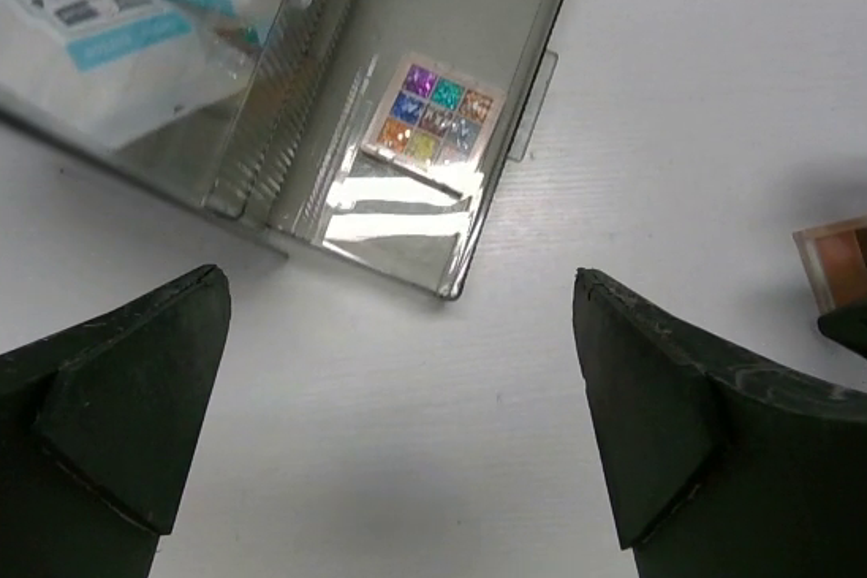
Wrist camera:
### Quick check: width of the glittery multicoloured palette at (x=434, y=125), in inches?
Probably around 2.8 inches.

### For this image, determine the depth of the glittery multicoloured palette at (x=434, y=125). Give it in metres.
I'd estimate 0.399 metres.

